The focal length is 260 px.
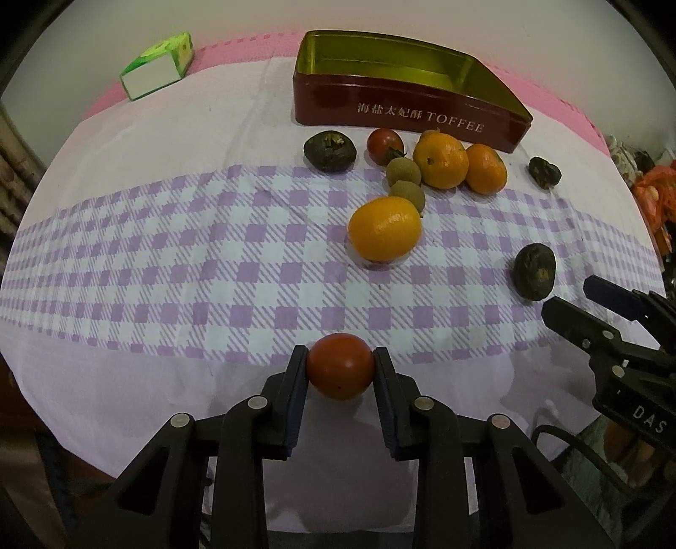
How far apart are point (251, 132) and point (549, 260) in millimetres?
248

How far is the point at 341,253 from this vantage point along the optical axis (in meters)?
0.149

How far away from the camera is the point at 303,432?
117 mm

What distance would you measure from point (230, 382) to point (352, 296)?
0.082m

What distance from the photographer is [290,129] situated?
0.616 ft

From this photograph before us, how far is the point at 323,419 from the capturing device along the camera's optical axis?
0.119 m

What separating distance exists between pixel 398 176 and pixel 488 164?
7.0 cm

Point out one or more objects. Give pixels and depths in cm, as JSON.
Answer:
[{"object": "small red tomato", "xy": [340, 365], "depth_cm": 9.9}]

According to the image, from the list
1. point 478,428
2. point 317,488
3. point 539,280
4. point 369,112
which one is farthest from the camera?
point 369,112

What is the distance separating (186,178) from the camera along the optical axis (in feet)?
0.546

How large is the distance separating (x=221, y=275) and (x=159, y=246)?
59 millimetres

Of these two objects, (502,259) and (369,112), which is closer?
(502,259)

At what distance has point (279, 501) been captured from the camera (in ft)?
0.335

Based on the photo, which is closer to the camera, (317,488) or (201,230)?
(317,488)

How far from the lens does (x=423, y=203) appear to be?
149 mm

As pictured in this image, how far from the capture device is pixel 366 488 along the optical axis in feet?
0.347

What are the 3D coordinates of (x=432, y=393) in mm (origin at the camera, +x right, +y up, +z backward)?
(51, -58, -125)

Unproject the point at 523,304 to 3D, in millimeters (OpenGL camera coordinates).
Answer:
(127, -13, -144)
